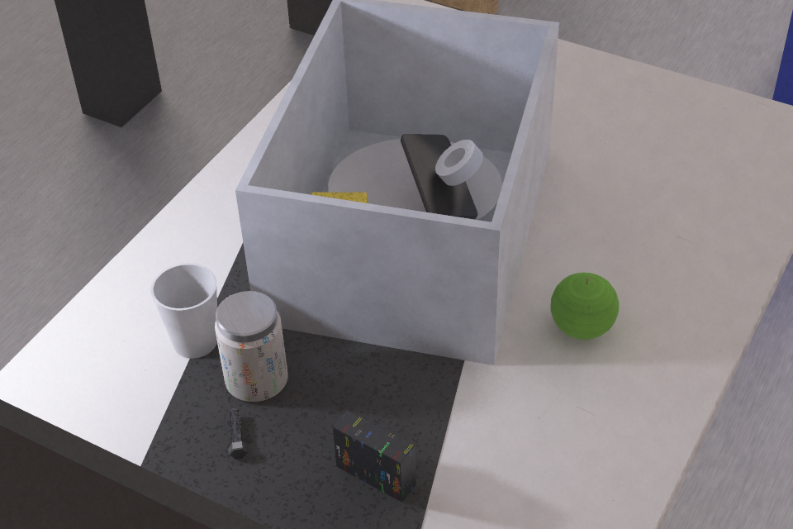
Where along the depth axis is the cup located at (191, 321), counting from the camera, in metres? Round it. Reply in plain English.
The z-distance from the camera to the cup located at (191, 321) is 1.5 m.
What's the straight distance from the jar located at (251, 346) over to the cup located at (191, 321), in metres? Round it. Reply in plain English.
The 3D distance between the jar located at (251, 346) and the cup located at (191, 321) comes to 0.1 m.
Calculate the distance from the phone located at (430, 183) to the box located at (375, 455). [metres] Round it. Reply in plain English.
The box located at (375, 455) lies at a distance from the phone located at (430, 183) of about 0.4 m.
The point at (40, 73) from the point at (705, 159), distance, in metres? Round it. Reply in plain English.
The 3D distance between the point at (40, 73) and the point at (705, 159) comes to 2.1 m.
